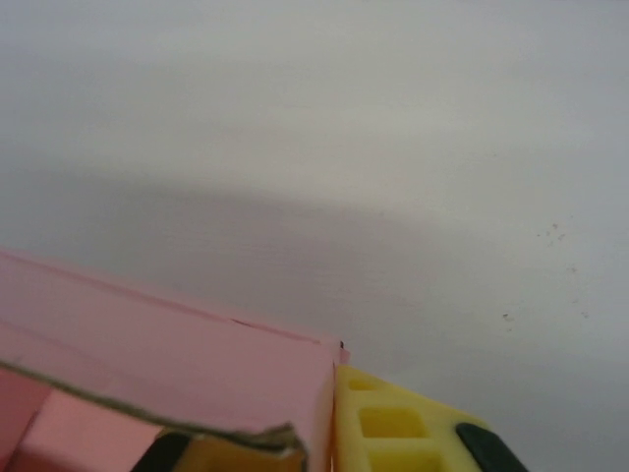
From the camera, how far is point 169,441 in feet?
0.20

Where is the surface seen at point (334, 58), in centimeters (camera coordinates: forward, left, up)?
(33.4, -1.6, 15.5)

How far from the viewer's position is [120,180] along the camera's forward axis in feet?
0.90

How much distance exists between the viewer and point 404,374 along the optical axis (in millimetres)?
200

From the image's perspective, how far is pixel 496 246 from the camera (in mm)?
235

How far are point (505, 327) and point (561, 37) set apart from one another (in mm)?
282

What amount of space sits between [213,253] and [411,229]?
12.6 centimetres

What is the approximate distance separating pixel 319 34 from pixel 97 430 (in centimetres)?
34.3

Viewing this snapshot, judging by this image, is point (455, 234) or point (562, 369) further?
point (455, 234)

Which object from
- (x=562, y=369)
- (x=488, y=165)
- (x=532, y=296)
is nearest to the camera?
(x=562, y=369)

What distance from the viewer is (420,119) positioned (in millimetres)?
293

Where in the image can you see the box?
[146, 354]

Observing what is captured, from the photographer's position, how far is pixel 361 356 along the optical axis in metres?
0.21

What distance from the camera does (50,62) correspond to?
1.146ft

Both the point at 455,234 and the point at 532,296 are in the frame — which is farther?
the point at 455,234

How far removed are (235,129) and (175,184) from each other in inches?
2.52

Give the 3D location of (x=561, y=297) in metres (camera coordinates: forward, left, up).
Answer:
(0.217, -0.140, -0.035)

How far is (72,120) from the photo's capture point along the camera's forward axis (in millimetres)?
310
